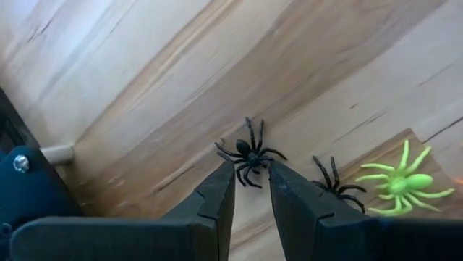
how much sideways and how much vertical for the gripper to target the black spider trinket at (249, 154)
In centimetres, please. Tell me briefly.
0.2cm left and 0.6cm up, roughly.
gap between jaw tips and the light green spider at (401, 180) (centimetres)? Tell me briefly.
It's 6.2cm.
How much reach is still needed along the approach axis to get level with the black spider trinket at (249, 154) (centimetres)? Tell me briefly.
Roughly 0.8cm ahead of the tips.
